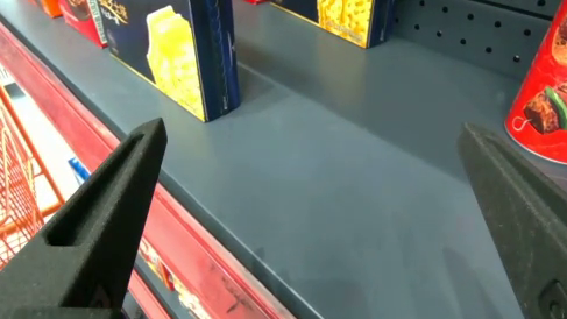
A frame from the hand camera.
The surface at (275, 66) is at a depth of 34.9cm.
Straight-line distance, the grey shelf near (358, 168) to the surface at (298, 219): 5.4cm.
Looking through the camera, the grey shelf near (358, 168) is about 24.3cm away.
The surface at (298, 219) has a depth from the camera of 21.8cm.
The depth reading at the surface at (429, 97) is 30.7cm.
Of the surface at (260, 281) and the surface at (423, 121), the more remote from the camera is the surface at (423, 121).
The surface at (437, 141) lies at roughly 26.0cm from the camera.
